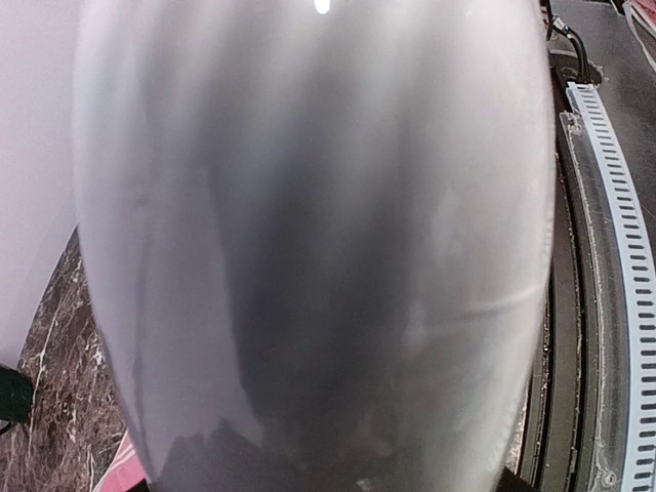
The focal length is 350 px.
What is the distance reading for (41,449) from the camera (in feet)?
1.07

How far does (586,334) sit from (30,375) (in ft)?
2.33

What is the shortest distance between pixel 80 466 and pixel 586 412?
51.9 centimetres

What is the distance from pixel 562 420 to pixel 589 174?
23.9 cm

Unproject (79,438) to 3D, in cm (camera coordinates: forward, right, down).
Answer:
(31.8, -29.5, 23.4)

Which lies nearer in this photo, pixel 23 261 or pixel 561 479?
pixel 561 479

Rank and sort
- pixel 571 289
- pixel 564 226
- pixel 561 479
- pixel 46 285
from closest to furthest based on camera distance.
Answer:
pixel 561 479 < pixel 571 289 < pixel 564 226 < pixel 46 285

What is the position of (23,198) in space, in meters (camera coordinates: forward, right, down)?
(0.468, -0.528, -0.087)

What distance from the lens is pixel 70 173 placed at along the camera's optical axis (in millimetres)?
556

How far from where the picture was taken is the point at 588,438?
0.585 ft

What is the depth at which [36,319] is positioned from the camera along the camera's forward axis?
0.46m

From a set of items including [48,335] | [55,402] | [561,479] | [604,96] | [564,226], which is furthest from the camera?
[48,335]

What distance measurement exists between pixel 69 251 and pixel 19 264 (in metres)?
0.10

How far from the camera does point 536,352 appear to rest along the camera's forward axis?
0.23m

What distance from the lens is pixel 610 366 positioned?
196 mm

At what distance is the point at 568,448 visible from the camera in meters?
0.18

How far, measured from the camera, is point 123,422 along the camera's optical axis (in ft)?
1.02

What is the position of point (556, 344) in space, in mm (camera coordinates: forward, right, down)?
(226, 186, 77)

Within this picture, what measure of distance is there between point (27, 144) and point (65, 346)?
37.3cm

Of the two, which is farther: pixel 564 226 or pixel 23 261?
pixel 23 261

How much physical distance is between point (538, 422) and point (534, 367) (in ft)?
0.14

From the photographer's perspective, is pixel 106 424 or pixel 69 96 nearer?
pixel 106 424

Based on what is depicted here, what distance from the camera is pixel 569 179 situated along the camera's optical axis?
0.29 metres
